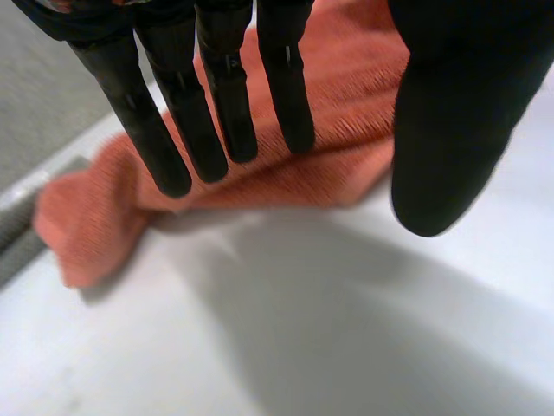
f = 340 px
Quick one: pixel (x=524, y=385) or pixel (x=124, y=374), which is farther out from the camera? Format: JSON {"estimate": "pixel (x=124, y=374)"}
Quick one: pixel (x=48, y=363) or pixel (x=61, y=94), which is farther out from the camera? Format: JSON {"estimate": "pixel (x=61, y=94)"}
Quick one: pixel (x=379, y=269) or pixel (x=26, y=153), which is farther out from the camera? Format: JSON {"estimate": "pixel (x=26, y=153)"}
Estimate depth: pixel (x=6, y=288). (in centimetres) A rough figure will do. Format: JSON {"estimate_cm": 29}
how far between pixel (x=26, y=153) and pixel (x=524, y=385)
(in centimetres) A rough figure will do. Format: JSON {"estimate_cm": 74}
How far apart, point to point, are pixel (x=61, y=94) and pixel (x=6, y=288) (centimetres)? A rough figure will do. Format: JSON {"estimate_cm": 45}
